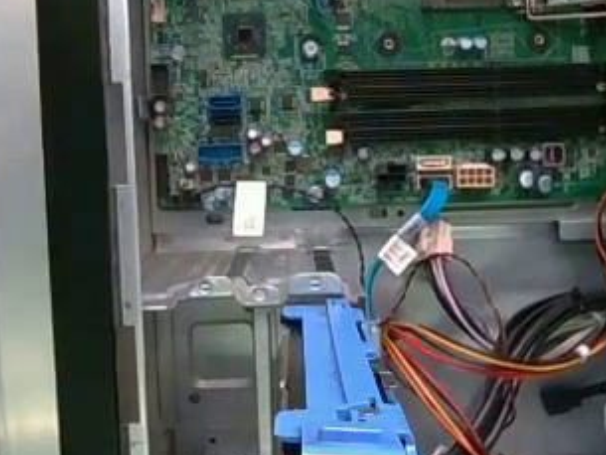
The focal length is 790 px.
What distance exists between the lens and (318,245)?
0.404m

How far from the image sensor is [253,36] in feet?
1.264

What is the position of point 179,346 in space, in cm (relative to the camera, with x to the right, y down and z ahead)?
(-6.5, 6.3, 41.7)

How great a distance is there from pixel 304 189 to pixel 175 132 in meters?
0.071

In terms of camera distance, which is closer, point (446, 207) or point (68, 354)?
point (68, 354)

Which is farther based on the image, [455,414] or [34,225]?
[34,225]

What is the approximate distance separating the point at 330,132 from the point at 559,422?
0.201 metres

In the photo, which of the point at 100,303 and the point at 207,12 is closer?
the point at 100,303

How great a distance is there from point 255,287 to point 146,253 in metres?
0.132

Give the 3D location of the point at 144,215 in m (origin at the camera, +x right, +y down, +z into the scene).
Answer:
(-0.075, -0.006, 0.370)

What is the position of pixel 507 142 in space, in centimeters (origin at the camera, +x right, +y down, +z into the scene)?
(10.1, -4.3, 38.9)

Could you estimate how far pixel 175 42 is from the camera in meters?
0.387

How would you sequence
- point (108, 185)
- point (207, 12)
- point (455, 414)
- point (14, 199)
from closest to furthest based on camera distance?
1. point (108, 185)
2. point (455, 414)
3. point (207, 12)
4. point (14, 199)

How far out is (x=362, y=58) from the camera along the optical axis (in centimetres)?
38.8

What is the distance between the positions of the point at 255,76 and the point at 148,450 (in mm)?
198

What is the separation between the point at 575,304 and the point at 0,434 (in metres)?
0.306

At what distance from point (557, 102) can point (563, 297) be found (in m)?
0.096

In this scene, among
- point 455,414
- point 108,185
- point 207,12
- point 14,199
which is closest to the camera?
point 108,185

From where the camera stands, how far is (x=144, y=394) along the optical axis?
254mm

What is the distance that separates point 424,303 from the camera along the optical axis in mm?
412

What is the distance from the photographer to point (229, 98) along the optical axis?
0.384 m

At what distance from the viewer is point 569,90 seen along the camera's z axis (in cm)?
38.4

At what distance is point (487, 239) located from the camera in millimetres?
409
